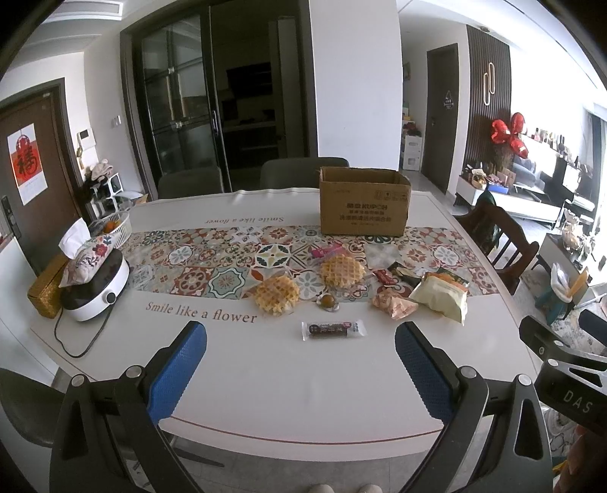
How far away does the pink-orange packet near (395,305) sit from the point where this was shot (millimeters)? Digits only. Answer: 382
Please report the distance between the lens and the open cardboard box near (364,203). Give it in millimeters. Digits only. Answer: 552
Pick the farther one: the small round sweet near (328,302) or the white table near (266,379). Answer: small round sweet
